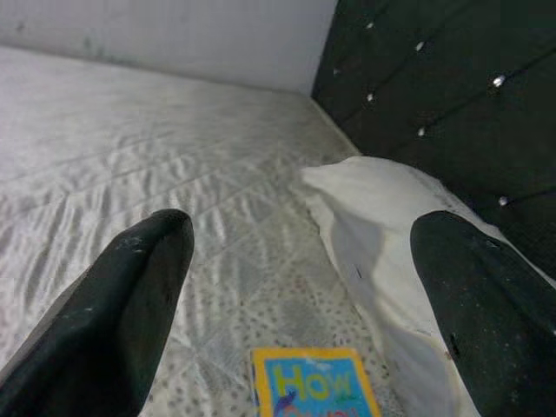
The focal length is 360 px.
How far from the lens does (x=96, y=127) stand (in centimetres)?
85.0

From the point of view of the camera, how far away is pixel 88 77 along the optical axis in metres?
1.073

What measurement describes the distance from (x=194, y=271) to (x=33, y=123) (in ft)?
1.852

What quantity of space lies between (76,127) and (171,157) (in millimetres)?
237

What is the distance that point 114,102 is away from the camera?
3.200 feet

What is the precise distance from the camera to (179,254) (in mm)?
94

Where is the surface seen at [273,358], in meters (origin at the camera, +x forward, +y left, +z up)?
(0.480, 0.010, -0.206)

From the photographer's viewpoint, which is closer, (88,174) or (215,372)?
(215,372)

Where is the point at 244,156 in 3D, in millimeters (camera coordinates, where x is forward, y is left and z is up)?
(912, 94, 132)

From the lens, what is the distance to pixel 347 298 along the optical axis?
61.1cm

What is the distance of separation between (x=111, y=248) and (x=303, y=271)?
1.887 ft

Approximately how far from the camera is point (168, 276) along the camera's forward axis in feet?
0.278

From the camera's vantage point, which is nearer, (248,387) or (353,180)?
(248,387)

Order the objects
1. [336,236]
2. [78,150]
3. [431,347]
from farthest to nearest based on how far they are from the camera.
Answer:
1. [78,150]
2. [336,236]
3. [431,347]

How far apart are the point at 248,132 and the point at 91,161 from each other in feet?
1.455

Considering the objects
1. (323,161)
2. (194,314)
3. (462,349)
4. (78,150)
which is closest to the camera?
(462,349)

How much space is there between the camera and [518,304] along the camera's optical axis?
0.206 feet

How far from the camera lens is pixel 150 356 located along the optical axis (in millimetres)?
75

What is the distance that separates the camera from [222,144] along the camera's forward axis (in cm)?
93.6

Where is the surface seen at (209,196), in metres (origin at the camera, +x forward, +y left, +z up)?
(0.738, 0.148, 0.023)

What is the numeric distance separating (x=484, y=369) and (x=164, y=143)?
34.62 inches

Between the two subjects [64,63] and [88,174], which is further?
[64,63]

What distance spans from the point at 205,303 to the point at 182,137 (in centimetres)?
52.4
